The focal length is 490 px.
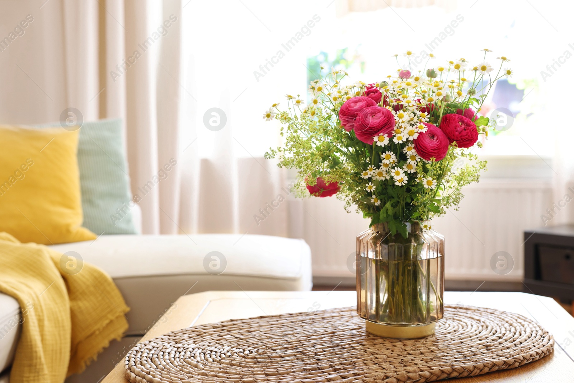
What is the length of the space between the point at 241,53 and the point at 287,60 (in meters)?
0.27

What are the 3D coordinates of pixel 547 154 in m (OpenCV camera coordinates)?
(1.45, -0.20, 2.74)

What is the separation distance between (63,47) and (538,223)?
285 cm

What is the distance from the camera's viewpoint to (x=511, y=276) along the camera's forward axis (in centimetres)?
276

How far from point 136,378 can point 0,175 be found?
1305mm

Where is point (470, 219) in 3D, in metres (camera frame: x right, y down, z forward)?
(1.01, 0.16, 2.73)

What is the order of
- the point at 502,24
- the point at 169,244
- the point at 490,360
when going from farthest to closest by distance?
1. the point at 502,24
2. the point at 169,244
3. the point at 490,360

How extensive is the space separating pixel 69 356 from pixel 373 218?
990mm

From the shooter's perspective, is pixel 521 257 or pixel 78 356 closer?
pixel 78 356

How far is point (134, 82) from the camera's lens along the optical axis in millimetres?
2771

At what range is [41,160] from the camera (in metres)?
1.75

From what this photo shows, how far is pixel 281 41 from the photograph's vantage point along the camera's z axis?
276 cm

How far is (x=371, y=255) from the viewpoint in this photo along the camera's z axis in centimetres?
79

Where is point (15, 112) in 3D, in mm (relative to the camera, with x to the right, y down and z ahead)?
(-1606, -465, 2930)

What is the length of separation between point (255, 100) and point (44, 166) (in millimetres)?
1329

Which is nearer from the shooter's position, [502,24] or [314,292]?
[314,292]

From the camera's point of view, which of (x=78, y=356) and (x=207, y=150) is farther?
(x=207, y=150)

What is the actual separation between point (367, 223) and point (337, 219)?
19cm

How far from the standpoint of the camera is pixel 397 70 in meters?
0.79

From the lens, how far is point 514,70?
275 centimetres

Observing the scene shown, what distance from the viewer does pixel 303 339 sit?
0.84 meters

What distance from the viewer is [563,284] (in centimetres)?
235

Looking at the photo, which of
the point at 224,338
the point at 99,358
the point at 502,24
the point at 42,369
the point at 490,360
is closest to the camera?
the point at 490,360
